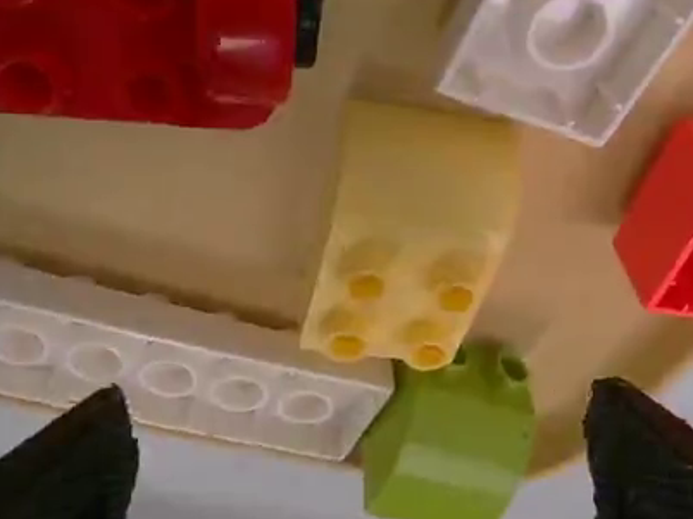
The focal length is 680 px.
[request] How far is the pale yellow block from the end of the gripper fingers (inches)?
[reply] 1.5 inches
